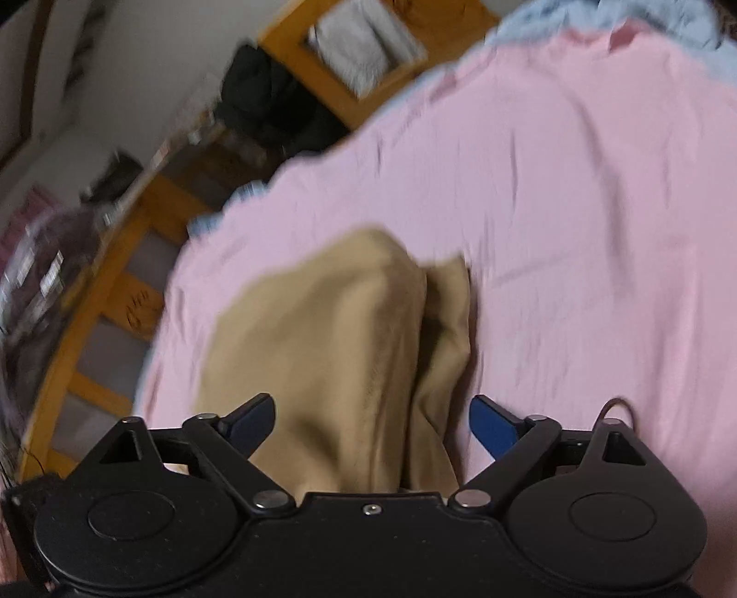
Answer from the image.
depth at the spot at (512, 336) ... 17 centimetres
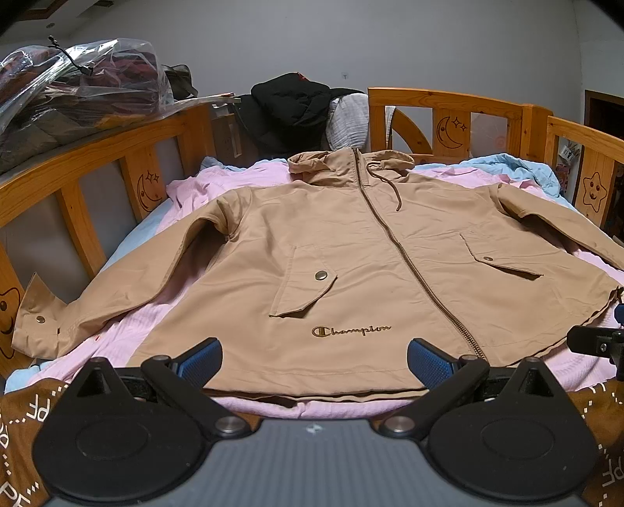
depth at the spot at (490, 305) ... 29 centimetres
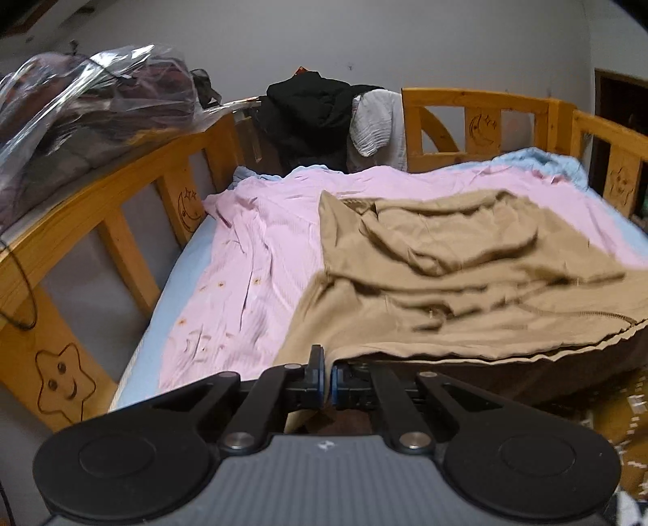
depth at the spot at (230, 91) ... 202 centimetres
